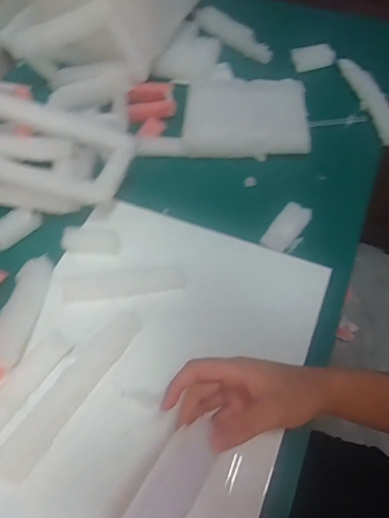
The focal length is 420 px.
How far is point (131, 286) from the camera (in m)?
0.47
